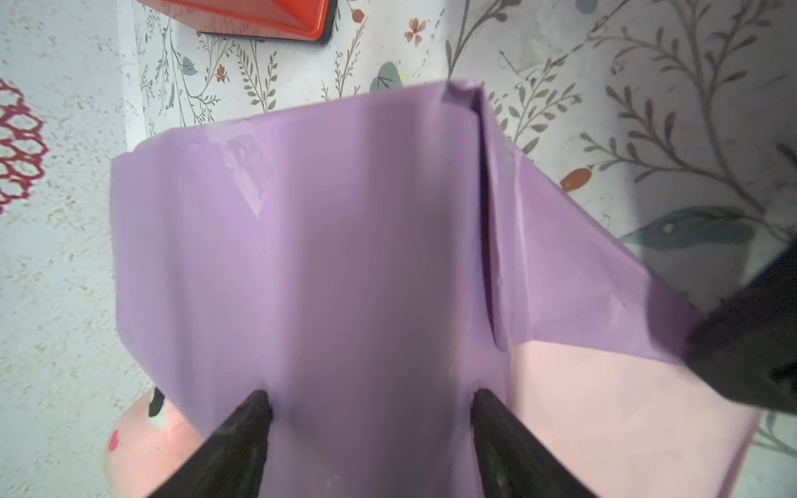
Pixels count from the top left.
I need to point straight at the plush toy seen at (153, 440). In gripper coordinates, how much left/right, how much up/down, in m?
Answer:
left: 0.178m, then down: 0.146m
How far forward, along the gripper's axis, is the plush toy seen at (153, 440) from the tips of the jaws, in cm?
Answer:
7.7cm
